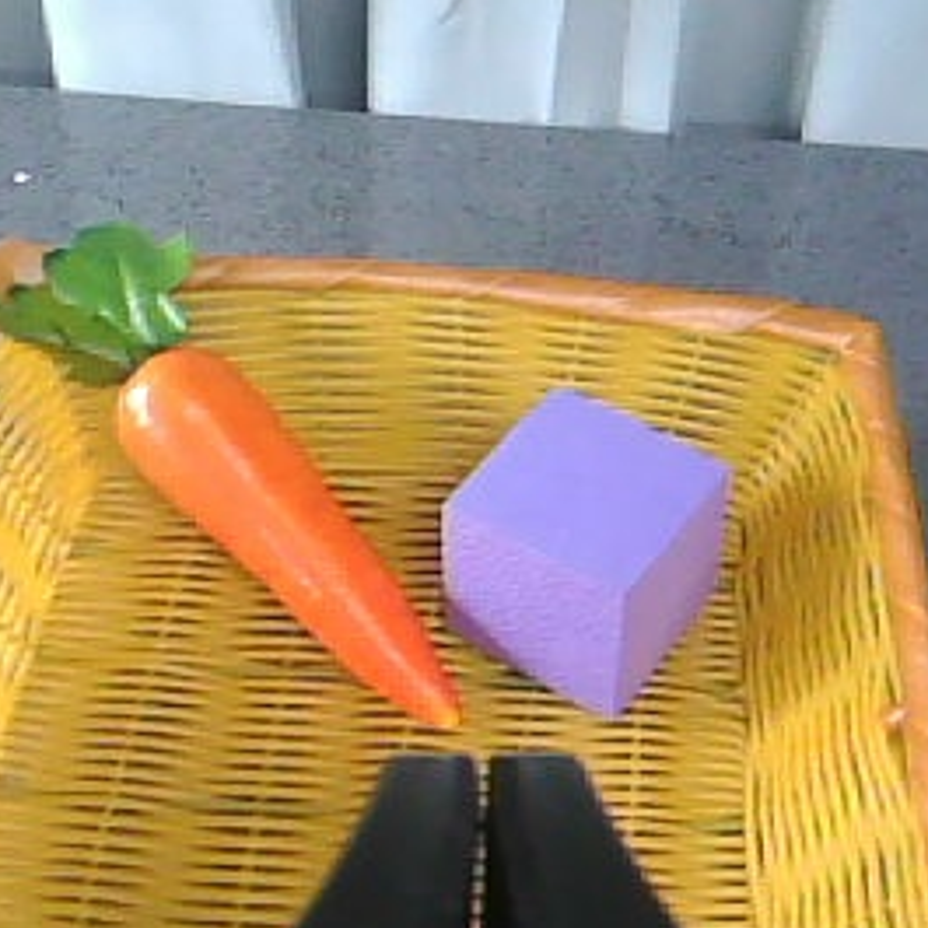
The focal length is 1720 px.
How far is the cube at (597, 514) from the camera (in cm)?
50.4
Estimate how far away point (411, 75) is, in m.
0.708
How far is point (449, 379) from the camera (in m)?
0.553
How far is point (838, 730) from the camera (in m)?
0.468
